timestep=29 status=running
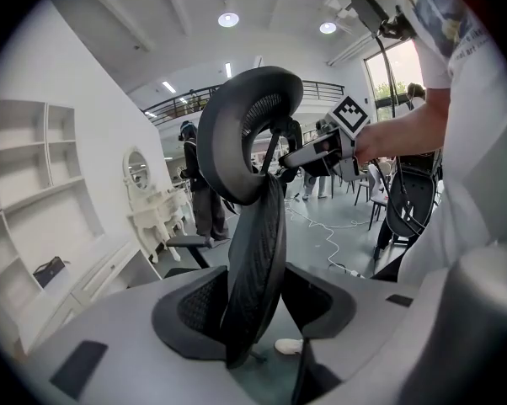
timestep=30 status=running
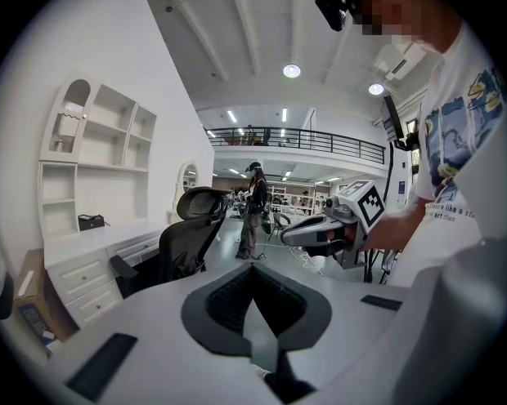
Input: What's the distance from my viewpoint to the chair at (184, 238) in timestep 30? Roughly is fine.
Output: Approximately 49 centimeters
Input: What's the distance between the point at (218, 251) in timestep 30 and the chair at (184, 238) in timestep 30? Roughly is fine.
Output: Approximately 183 centimeters
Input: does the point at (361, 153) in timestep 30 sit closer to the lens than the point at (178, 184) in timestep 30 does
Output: No
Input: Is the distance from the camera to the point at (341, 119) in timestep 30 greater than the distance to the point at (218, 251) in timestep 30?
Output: Yes
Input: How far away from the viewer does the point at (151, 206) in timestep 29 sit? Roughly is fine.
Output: Approximately 128 centimeters
